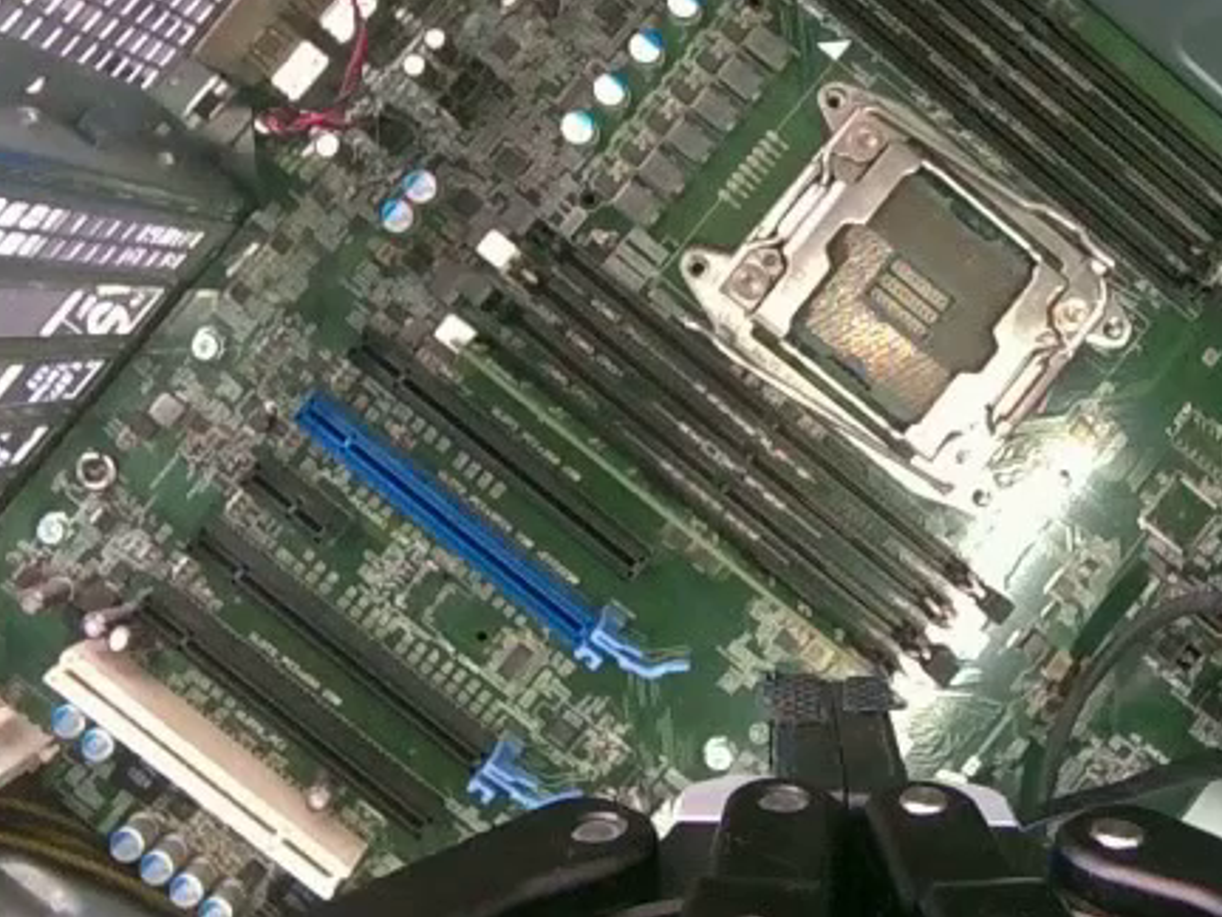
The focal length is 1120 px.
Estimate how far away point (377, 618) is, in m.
0.280
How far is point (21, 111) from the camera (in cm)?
19.7
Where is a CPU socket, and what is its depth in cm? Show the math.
Pixel: (917, 301)
Edges: (779, 201), (1043, 391)
Apparent size = √((1043 − 779)² + (391 − 201)²) = 325 px
Real size ≈ 8.3 cm
Depth = focal length × real size ÷ apparent size = 1120 × 8.3 ÷ 325 = 28.6 cm
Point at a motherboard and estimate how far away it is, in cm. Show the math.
Pixel: (759, 295)
Edges: (258, 150), (1037, 758)
Apparent size = √((1037 − 258)² + (758 − 150)²) = 988 px
Real size ≈ 25.3 cm
Depth = focal length × real size ÷ apparent size = 1120 × 25.3 ÷ 988 = 28.7 cm
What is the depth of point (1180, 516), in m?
0.293
